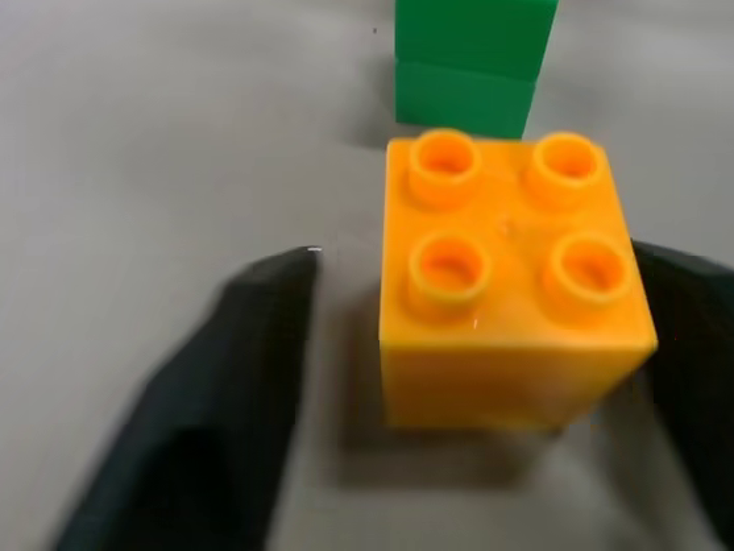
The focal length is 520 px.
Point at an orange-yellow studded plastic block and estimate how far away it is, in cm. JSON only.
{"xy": [517, 314], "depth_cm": 6.8}
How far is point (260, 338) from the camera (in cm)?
6.9
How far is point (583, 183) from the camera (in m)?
0.076
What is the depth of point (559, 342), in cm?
6.6
